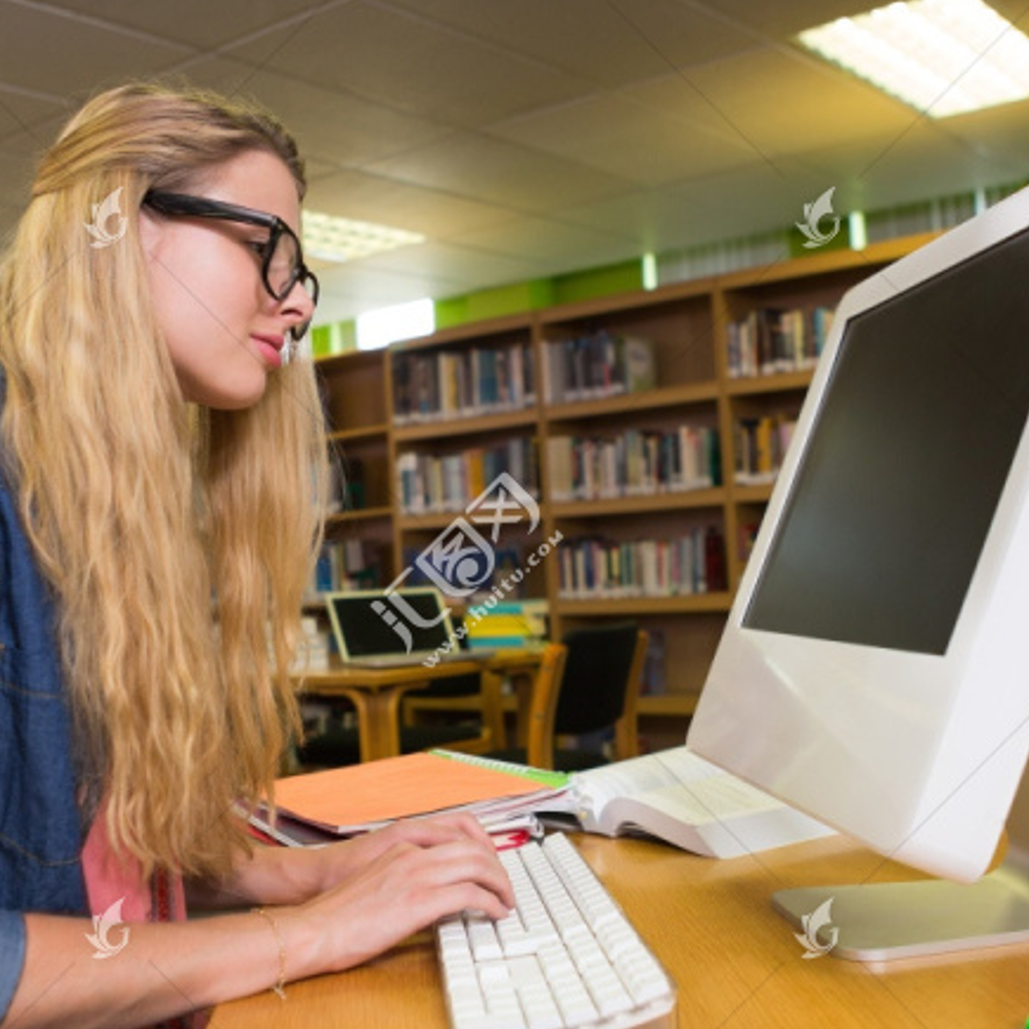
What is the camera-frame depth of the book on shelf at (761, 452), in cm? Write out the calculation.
Edge pixels: (767, 415), (767, 484)
True size across the view ≈ 27.7 cm
Size in the image = 484 - 415 = 69 px
Focal length ≈ 1310 px
Distance from the camera = focal length * true size / size in the image = 1310 * 27.7 / 69 = 525.9 cm
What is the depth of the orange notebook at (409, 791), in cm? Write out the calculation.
Edge pixels: (256, 813), (563, 793)
True size across the view ≈ 30.1 cm
Size in the image = sqrt((563 - 256)^2 + (813 - 793)^2) = 308 px
Distance from the camera = focal length * true size / size in the image = 1310 * 30.1 / 308 = 128.0 cm
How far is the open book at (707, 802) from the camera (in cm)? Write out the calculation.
Edge pixels: (574, 775), (834, 831)
True size across the view ≈ 24.7 cm
Size in the image = sqrt((834 - 574)^2 + (831 - 775)^2) = 266 px
Distance from the camera = focal length * true size / size in the image = 1310 * 24.7 / 266 = 121.6 cm
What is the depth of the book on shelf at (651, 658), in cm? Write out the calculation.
Edge pixels: (654, 629), (652, 695)
True size across the view ≈ 28.9 cm
Size in the image = sqrt((654 - 652)^2 + (695 - 629)^2) = 66 px
Distance from the camera = focal length * true size / size in the image = 1310 * 28.9 / 66 = 573.6 cm
